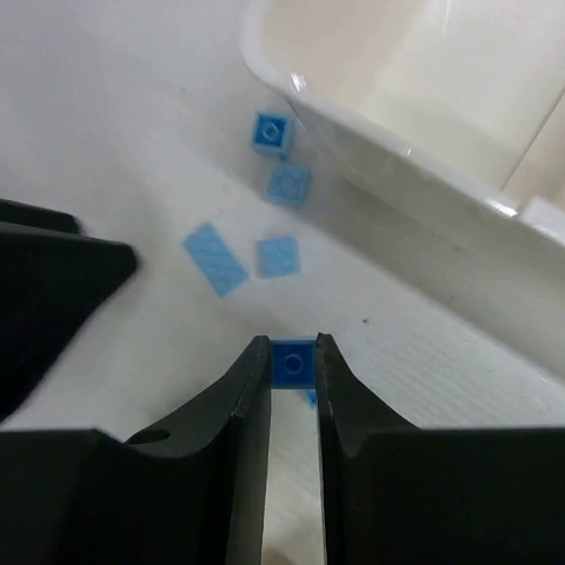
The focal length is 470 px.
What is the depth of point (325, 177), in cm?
20.4
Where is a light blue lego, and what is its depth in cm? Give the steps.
Pixel: (211, 253)
Opposite edges: (195, 231), (235, 287)
Apparent span = √((235 - 195)² + (287 - 231)²) = 69 px
True span ≈ 3.1 cm
Distance = focal length · true span / apparent span = 470 · 3.1 / 69 = 21.1 cm
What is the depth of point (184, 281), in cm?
21.2
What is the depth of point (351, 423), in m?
0.080
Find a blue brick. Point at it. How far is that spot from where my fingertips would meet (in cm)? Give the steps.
Where the fingertips would meet: pixel (295, 346), depth ≈ 14.9 cm
Blue brick: pixel (271, 135), depth ≈ 20.3 cm
Ahead = object depth - fingertip depth = 20.3 - 14.9 = 5.4 cm
Right of the fingertips ≈ -1.2 cm
Down from the fingertips ≈ -8.5 cm
Distance = √(ahead² + right² + down²) = √(5.4² + (-1.2)² + (-8.5)²) = 10.1 cm
